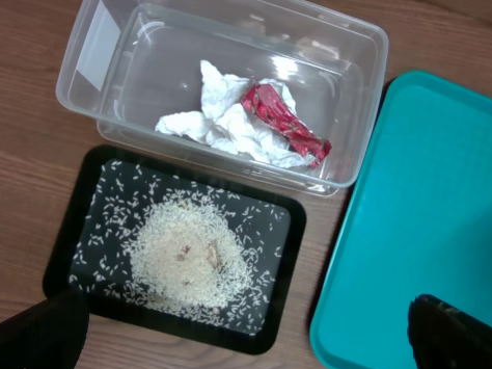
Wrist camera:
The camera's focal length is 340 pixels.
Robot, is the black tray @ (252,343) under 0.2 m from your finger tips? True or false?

false

